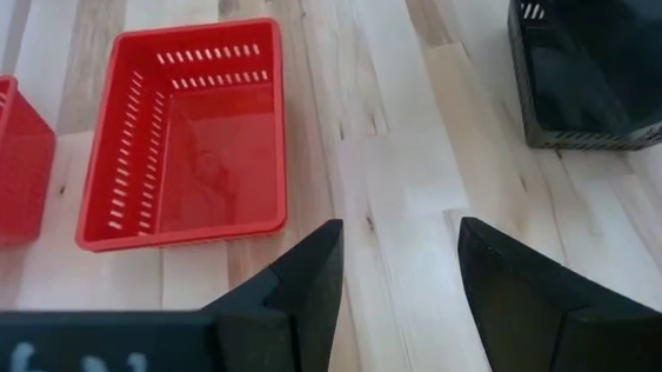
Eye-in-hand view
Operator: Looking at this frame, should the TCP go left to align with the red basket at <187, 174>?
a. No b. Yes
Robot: b.
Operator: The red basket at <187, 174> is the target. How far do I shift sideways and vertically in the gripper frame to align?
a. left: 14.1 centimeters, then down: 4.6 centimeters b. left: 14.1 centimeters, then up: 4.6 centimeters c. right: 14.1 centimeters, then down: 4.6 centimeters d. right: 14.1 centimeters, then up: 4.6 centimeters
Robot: a.
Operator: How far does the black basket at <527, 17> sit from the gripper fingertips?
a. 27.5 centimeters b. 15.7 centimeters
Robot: a.
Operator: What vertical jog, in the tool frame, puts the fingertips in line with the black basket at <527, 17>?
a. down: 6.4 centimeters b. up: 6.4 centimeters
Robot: b.
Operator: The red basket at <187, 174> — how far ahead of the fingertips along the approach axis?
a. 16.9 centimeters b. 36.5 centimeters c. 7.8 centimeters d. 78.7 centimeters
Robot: a.
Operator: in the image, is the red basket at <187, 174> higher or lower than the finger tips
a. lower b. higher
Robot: b.
